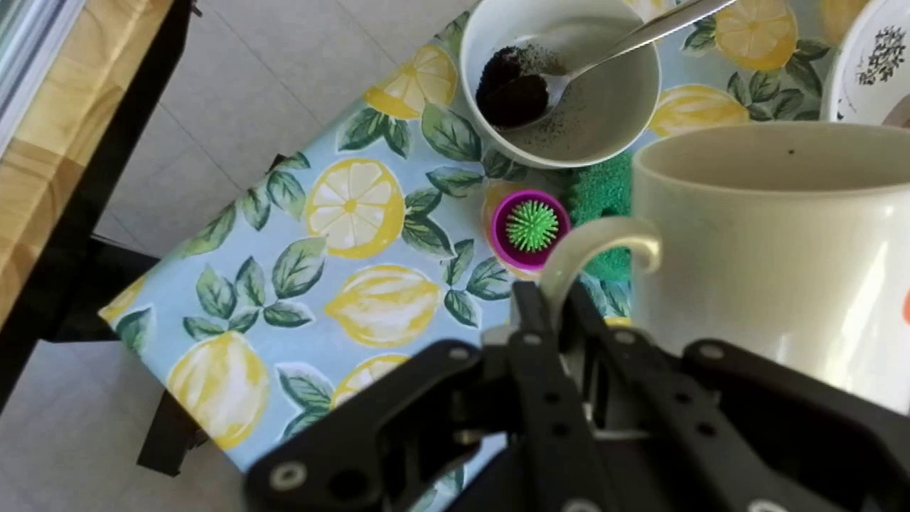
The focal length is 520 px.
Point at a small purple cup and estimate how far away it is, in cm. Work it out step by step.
Location: (522, 260)
Endpoints: (503, 260), (550, 194)
Apparent size = √((550 − 503)² + (260 − 194)²) = 81 px
True size ≈ 6.1 cm
Distance from the camera = focal length × true size ÷ apparent size = 520 × 6.1 ÷ 81 = 39.2 cm
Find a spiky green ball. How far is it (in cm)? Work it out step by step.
Location: (532, 222)
Endpoints: (506, 226), (558, 226)
Apparent size = 558 − 506 = 52 px
True size ≈ 3.8 cm
Distance from the camera = focal length × true size ÷ apparent size = 520 × 3.8 ÷ 52 = 38.0 cm
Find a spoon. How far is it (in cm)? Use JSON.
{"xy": [522, 91], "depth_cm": 40.2}
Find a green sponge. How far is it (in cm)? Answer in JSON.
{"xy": [598, 194], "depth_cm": 38.6}
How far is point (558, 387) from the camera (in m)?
0.101
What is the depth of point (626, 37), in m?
0.377
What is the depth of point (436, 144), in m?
0.418
